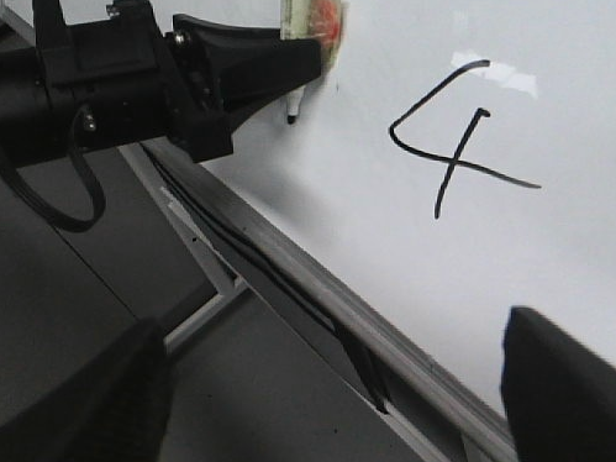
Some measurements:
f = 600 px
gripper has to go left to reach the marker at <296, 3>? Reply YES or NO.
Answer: YES
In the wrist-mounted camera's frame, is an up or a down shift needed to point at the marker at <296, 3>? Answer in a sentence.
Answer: That's a move up.
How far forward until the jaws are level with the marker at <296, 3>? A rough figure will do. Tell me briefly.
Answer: Around 24 centimeters to go.
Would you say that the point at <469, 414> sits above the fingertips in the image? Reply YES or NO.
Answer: NO.
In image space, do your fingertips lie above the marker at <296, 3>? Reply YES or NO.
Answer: NO.
